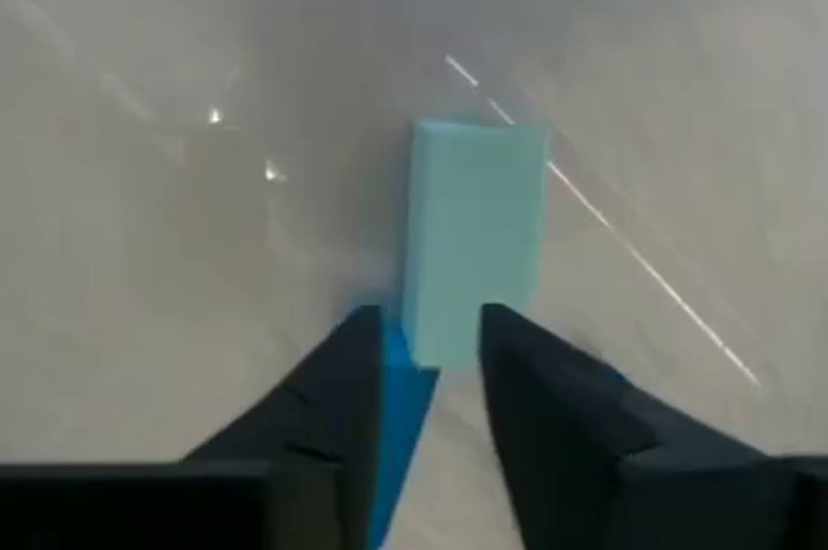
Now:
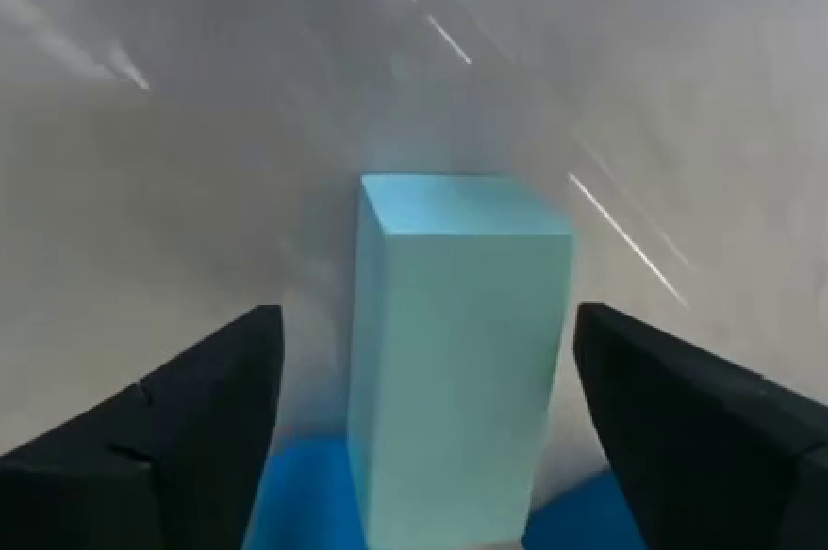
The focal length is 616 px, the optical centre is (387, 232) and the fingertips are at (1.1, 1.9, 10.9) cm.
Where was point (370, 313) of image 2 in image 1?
[424, 203]
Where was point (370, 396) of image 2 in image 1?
[418, 251]
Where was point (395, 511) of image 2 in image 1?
[442, 336]
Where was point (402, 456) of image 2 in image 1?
[447, 293]
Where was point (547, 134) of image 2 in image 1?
[542, 99]
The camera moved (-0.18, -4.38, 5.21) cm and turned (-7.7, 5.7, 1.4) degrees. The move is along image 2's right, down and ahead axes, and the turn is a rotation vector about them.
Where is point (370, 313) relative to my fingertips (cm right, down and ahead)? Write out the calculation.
In image 1: (424, 203)
Lens distortion: small
Corrected for the turn = (424, 203) rotated by (7.7, -5.7, -1.4) degrees = (361, 119)
Parallax in y = 119 - 313 = -194 px
Pixels from centre = 119 - 232 = -113 px
Depth = (focal length · move down - pixels from centre · move ahead) / parallax = (616 · (-4.38) - (-113) · 5.21) / (-194) = (-2698.08 - (-588.73)) / (-194) = -2109.35 / (-194) = 10.9 cm
Right of the camera = (x - centre x) · depth / focal length = (370 - 387) · 10.9 / 616 = -0.3 cm
Down from the camera = (y - centre y) · depth / focal length = (313 - 232) · 10.9 / 616 = 1.4 cm
From the fingertips = (right, down, depth) - fingertips = (-0.3, 1.4, 10.9) - (1.1, 1.9, 10.9) = (-1.4, -0.5, 0.0) cm
Between the fingers? yes
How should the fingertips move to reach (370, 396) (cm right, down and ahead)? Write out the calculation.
In image 1: (418, 251)
Lens distortion: small
Corrected for the turn = (418, 251) rotated by (7.7, -5.7, -1.4) degrees = (356, 168)
Parallax in y = 168 - 396 = -228 px
Pixels from centre = 168 - 232 = -64 px
Depth = (focal length · move down - pixels from centre · move ahead) / parallax = (616 · (-4.38) - (-64) · 5.21) / (-228) = (-2698.08 - (-333.44)) / (-228) = -2364.64 / (-228) = 10.4 cm
Right of the camera = (x - centre x) · depth / focal length = (370 - 387) · 10.4 / 616 = -0.3 cm
Down from the camera = (y - centre y) · depth / focal length = (396 - 232) · 10.4 / 616 = 2.8 cm
From the fingertips = (right, down, depth) - fingertips = (-0.3, 2.8, 10.4) - (1.1, 1.9, 10.9) = (-1.4, 0.9, -0.5) cm
Between the fingers? yes
